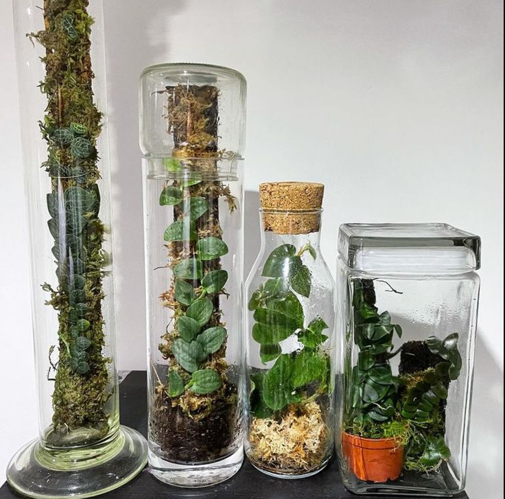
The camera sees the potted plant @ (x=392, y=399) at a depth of 71.1 cm.
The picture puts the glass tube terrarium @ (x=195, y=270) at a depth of 71.0 cm.
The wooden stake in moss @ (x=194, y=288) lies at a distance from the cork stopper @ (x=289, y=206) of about 11.7 cm.
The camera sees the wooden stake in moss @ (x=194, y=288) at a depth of 71.2 cm.
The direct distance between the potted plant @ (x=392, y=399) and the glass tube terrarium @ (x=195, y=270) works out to 22.1 cm.
